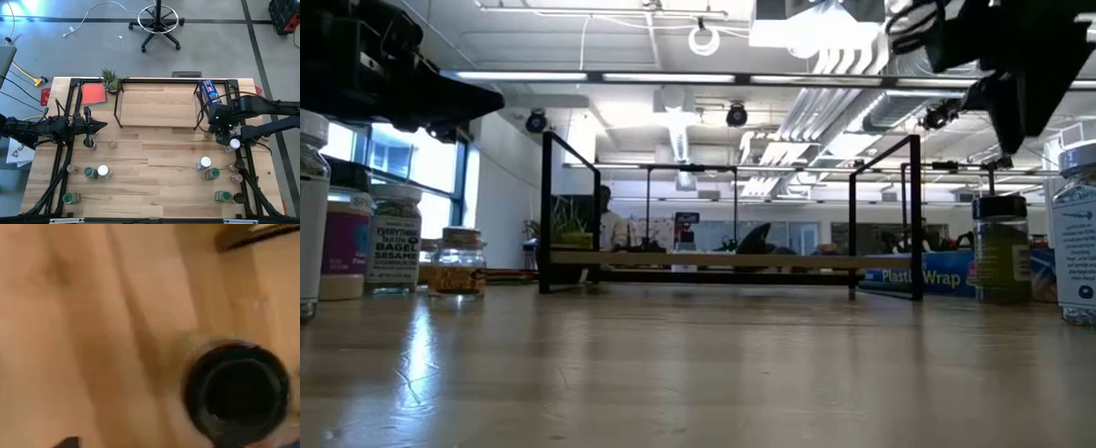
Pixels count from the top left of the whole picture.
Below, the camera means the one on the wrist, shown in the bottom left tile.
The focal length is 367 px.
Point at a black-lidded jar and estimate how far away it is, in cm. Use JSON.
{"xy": [238, 390], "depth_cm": 14.7}
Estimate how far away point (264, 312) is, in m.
0.24
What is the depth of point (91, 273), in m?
0.25
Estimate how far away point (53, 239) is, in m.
0.24
